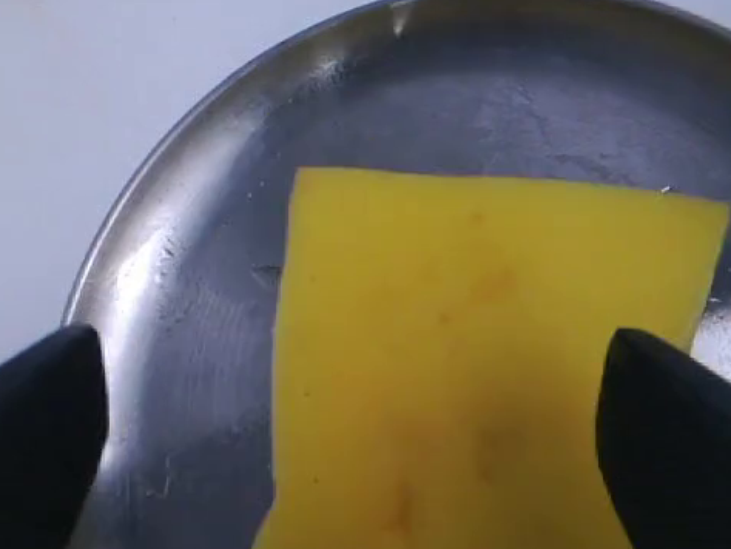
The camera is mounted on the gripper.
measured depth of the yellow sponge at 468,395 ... 17.2 centimetres
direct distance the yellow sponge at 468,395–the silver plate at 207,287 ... 11.9 centimetres
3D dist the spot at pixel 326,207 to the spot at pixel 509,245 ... 4.7 centimetres
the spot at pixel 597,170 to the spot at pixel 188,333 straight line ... 14.3 centimetres
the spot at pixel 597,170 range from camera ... 23.7 centimetres
